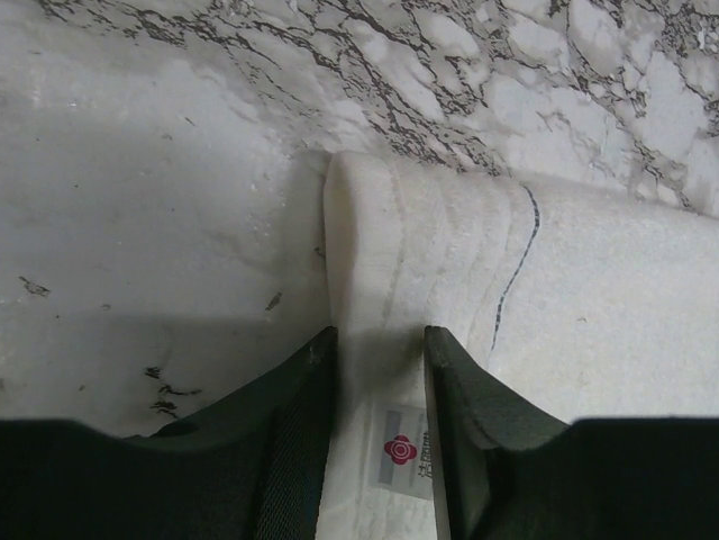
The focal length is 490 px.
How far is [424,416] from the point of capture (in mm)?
153

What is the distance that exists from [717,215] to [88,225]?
1.000ft

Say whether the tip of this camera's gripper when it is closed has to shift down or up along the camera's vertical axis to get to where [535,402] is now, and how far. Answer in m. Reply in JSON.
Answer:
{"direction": "down", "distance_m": 0.036}

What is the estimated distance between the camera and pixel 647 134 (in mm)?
216

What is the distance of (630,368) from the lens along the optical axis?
0.763 feet

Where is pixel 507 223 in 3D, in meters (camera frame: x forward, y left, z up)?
(0.167, -0.052, 0.016)

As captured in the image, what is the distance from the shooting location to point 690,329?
25.4cm

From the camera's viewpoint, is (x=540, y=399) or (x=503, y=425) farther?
(x=540, y=399)

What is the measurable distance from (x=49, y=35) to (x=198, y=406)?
0.307 feet

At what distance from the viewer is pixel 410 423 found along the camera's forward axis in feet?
0.498

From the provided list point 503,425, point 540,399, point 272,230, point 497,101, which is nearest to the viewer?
point 503,425

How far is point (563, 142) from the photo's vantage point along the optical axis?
0.618 ft

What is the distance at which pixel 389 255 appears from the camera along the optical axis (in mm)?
145

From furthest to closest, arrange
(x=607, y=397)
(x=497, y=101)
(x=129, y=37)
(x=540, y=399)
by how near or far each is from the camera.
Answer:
1. (x=607, y=397)
2. (x=540, y=399)
3. (x=497, y=101)
4. (x=129, y=37)

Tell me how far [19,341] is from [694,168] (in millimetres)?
290

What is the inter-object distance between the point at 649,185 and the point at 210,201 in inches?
8.00

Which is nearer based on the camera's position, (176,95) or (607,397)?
(176,95)

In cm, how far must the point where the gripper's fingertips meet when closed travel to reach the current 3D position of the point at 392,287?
1.6

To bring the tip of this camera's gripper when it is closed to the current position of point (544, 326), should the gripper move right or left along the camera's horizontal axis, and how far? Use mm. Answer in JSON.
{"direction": "right", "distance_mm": 70}

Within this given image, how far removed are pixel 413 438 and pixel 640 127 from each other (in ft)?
0.571

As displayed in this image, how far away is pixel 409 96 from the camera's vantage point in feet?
0.497

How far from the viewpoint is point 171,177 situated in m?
0.124

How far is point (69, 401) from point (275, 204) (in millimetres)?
69

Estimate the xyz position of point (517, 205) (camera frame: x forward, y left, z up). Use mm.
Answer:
(169, -56, 23)

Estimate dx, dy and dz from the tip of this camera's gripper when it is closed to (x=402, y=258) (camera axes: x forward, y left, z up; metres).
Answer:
(-0.002, -0.007, 0.024)

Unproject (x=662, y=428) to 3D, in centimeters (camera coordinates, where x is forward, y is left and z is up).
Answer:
(3.1, -2.1, -1.1)
